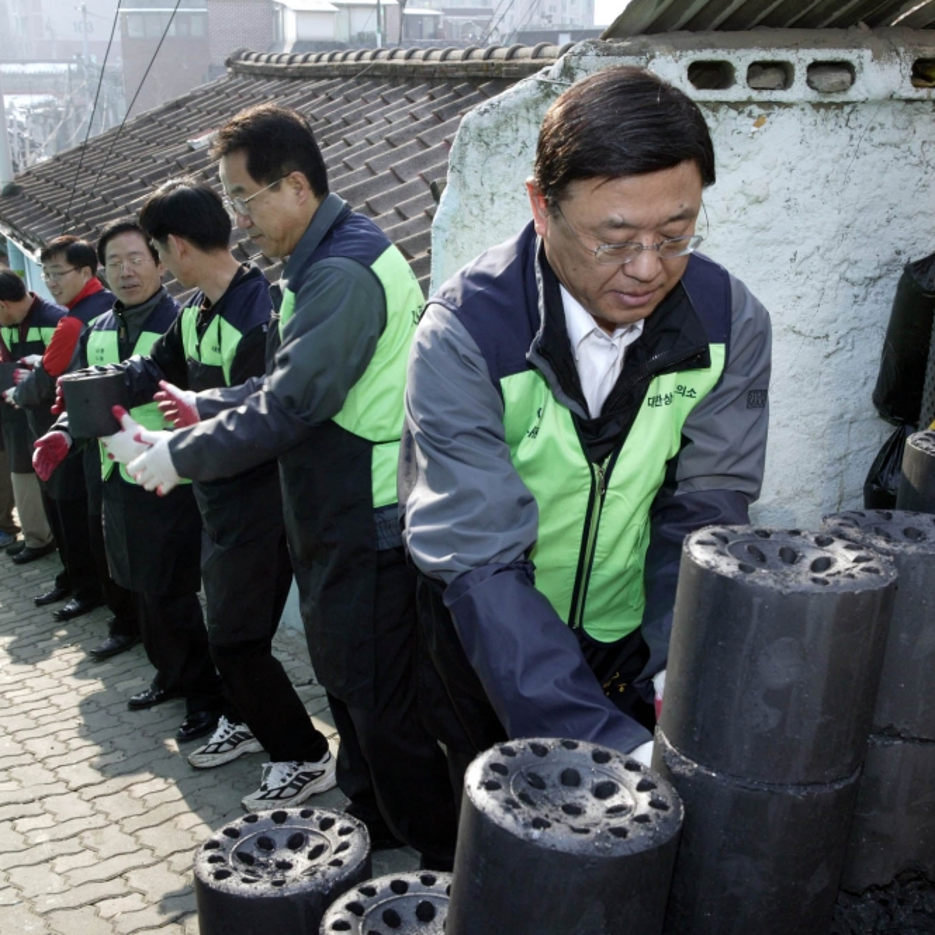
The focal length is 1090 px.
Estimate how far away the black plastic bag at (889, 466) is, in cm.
348.0
